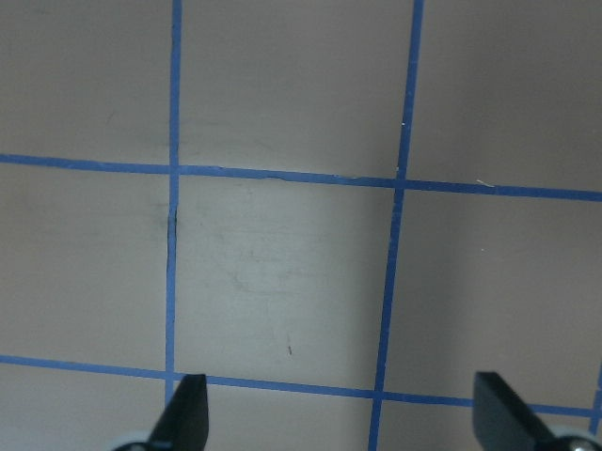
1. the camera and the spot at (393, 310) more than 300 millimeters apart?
Yes
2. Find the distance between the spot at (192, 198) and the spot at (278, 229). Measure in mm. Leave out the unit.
99
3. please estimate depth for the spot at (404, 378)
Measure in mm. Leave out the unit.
485
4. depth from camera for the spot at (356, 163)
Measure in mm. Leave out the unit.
453
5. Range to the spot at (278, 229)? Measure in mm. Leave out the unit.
469
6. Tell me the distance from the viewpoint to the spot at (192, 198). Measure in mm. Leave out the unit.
469
